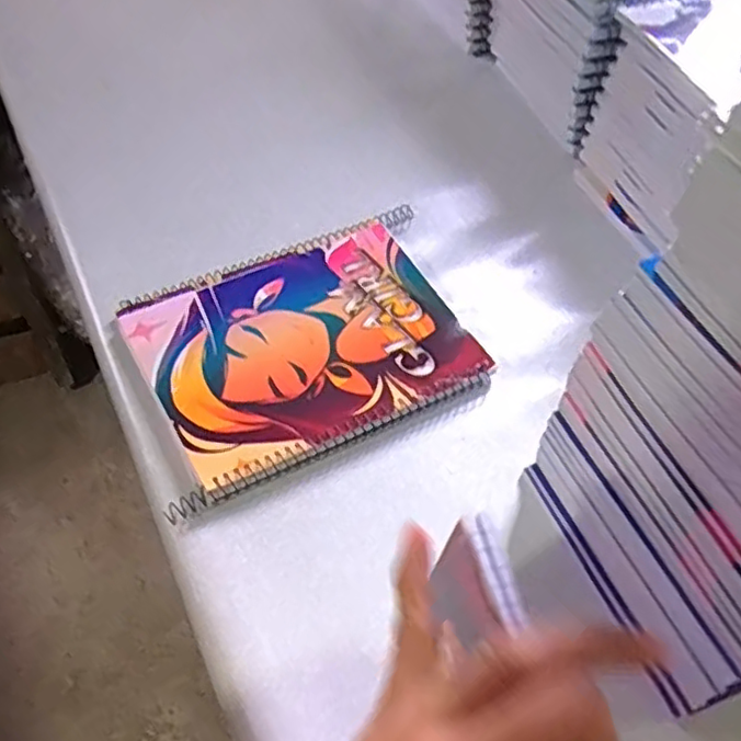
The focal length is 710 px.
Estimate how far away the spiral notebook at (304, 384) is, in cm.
46.2
